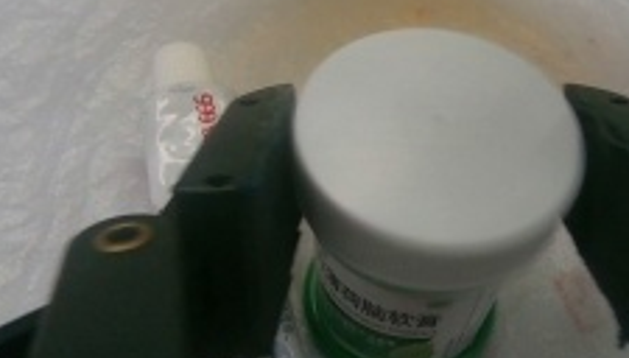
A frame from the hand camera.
**Question:** What depth would a depth sensor at the camera report for the surface at (342, 303)? I need it in millimeters. No need to be exact.
**Answer:** 90 mm

**Question:** camera to the surface at (610, 160) distance pls
I need it in millimeters. No need to be exact.
**Answer:** 79 mm

**Question:** How far off is the surface at (496, 311) from whoever took this picture? I need it in millimeters. No need to be exact.
**Answer:** 120 mm

**Question:** i need the depth for the surface at (381, 158)
I need it in millimeters. No need to be exact.
**Answer:** 71 mm

**Question:** Find the distance between the surface at (146, 6) and the camera. I need it in millimeters. No need to be exact.
**Answer:** 177 mm

**Question:** Compute the depth of the surface at (602, 71) in camera coordinates. I need it in millimeters. No need to be exact.
**Answer:** 165 mm

**Question:** how far away is the surface at (334, 356) from the camera in this shot
I need it in millimeters. No need to be exact.
**Answer:** 114 mm

